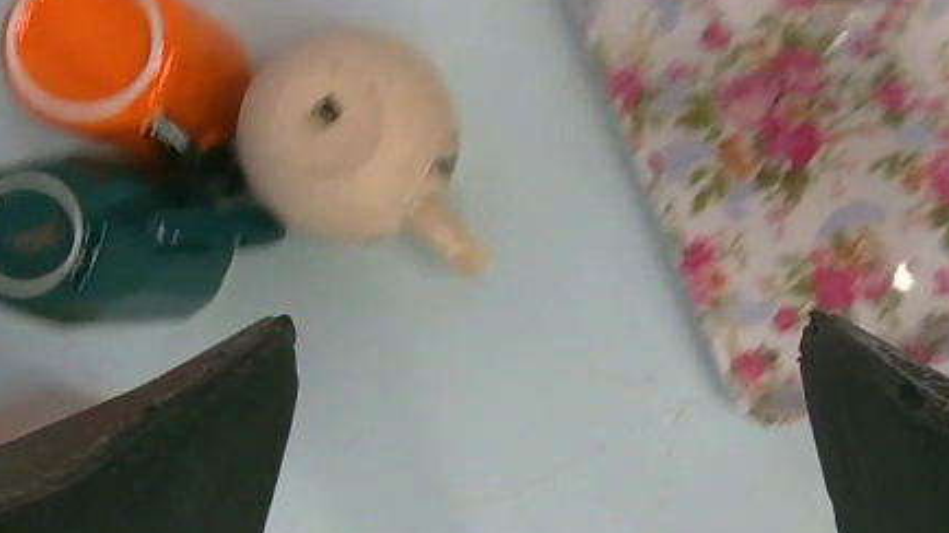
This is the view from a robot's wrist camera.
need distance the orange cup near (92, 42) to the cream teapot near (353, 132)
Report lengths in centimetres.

Around 12.3 cm.

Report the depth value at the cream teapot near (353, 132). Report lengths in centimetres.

Around 36.5 cm.

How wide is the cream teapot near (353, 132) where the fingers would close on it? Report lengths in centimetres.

Around 9.5 cm.

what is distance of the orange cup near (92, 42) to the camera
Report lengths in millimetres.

Around 371 mm.

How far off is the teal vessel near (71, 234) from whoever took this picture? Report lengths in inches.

Around 13.2 in.

